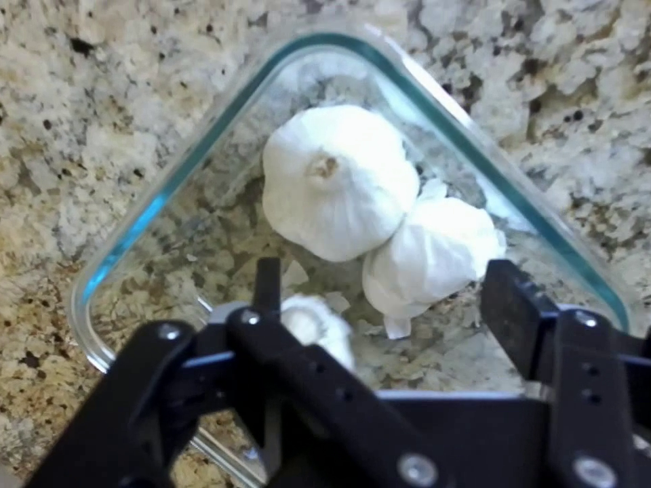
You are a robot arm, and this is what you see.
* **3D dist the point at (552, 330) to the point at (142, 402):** 100 mm
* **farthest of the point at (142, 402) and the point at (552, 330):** The point at (552, 330)
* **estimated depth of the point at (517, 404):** 98 mm
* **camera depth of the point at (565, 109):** 206 mm
